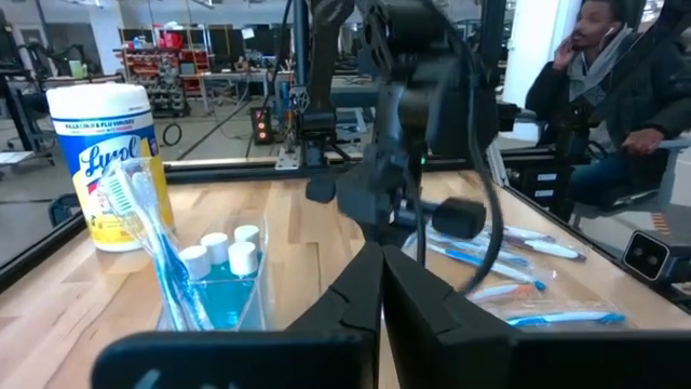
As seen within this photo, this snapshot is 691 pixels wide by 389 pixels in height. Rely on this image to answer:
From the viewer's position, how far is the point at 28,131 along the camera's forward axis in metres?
3.21

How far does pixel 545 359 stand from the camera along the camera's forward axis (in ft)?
0.12

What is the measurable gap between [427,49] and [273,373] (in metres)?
0.29

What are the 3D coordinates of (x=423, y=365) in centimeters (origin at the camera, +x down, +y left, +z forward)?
(3.2, -1.4, 6.6)

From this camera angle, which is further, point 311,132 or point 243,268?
point 311,132

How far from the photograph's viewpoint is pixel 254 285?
1.009ft

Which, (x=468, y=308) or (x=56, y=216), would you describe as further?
(x=56, y=216)

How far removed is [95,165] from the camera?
0.43m

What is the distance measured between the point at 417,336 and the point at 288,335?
0.04 metres

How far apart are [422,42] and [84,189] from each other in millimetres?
446

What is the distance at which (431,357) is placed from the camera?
0.202ft

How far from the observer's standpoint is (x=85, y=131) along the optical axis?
1.354 feet

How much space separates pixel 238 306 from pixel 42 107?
431.2cm

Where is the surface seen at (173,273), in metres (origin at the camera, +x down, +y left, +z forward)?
(0.060, 0.138, 0.273)

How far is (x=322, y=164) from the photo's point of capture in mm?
760

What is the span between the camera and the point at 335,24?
58.0 cm

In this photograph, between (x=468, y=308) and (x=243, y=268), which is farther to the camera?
(x=243, y=268)

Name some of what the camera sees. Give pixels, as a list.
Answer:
- table (313, 246)
